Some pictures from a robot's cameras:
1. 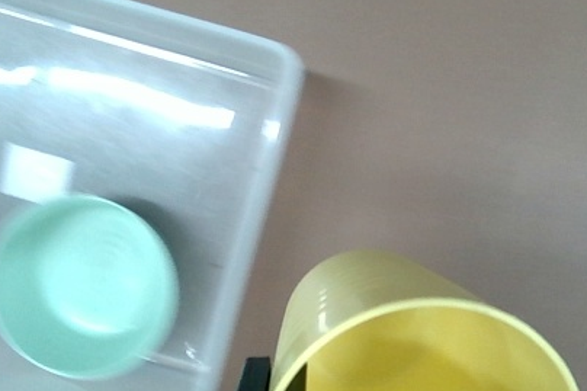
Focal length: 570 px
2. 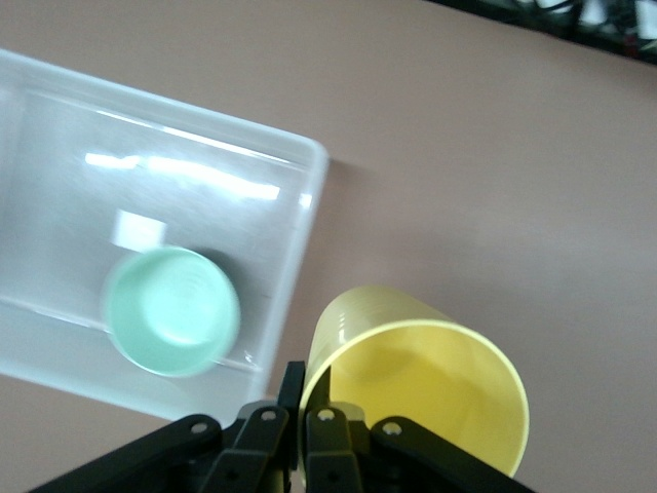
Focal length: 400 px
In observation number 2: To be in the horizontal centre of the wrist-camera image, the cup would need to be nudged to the right.
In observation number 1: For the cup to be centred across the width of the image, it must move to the right.
